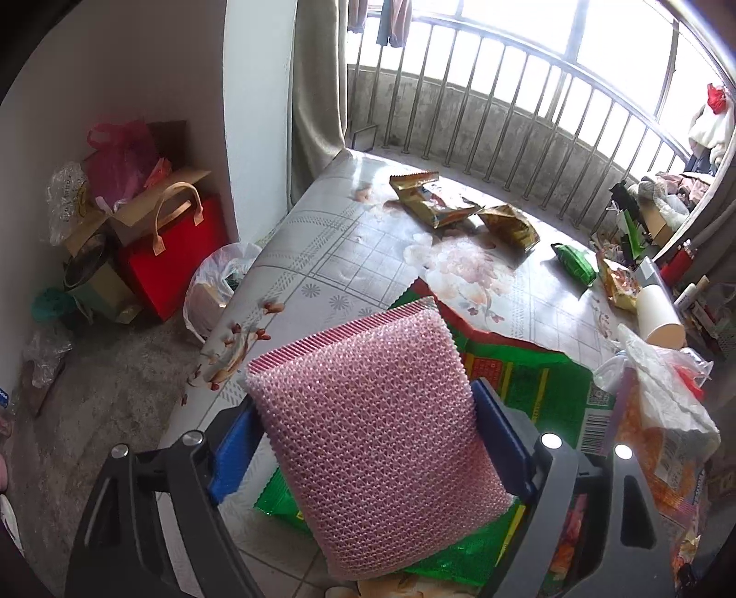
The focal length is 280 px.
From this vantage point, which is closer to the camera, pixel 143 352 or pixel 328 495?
pixel 328 495

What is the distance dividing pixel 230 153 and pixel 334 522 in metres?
0.83

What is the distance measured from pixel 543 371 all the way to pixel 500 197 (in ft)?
5.72

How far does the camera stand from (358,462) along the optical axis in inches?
3.24

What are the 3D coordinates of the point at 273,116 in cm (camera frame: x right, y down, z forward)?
(-29.8, -60.9, 69.5)

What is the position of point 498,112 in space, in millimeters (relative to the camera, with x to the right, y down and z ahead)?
(816, -1239, 1311)

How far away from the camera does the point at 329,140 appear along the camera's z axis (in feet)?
3.08

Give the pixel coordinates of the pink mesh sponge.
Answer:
(377, 414)

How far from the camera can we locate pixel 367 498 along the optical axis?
7.9 centimetres

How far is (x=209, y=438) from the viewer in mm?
70

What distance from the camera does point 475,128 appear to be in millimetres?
1462

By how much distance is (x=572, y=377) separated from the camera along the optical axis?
15.3cm

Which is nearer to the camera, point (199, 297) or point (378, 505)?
point (378, 505)

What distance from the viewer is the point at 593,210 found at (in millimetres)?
1425

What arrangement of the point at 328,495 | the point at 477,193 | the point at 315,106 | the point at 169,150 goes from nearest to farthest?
the point at 328,495 < the point at 477,193 < the point at 169,150 < the point at 315,106

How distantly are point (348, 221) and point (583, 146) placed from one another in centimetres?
189.9

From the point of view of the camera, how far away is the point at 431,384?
0.305 ft

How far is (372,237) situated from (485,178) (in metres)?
1.80
